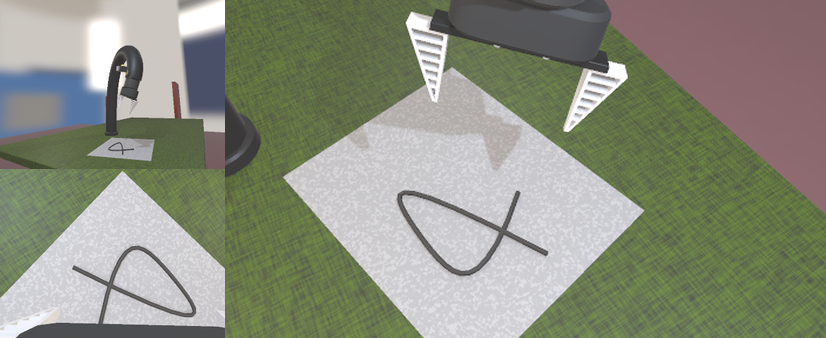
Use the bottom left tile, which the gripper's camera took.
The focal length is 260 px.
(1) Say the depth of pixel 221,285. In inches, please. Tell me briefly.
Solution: The distance from the camera to pixel 221,285 is 14.4 in.
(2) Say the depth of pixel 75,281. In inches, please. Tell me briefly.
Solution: The distance from the camera to pixel 75,281 is 13.2 in.
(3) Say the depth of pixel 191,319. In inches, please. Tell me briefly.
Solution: The distance from the camera to pixel 191,319 is 14.0 in.
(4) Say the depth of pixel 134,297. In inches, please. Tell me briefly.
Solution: The distance from the camera to pixel 134,297 is 13.4 in.
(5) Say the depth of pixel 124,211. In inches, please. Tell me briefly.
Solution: The distance from the camera to pixel 124,211 is 13.8 in.
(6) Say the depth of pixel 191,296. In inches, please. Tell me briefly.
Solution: The distance from the camera to pixel 191,296 is 14.1 in.
